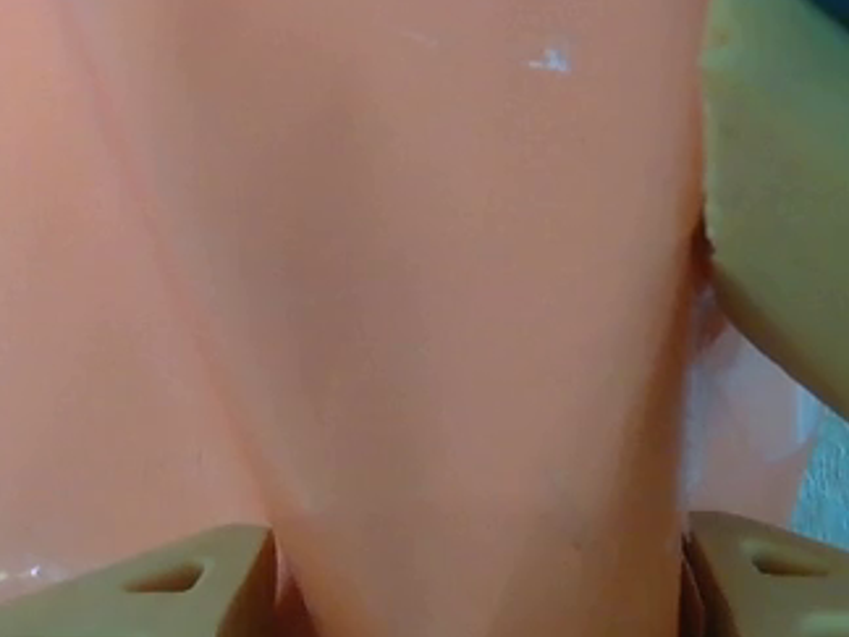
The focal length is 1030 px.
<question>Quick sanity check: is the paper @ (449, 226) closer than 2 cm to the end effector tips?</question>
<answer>No</answer>
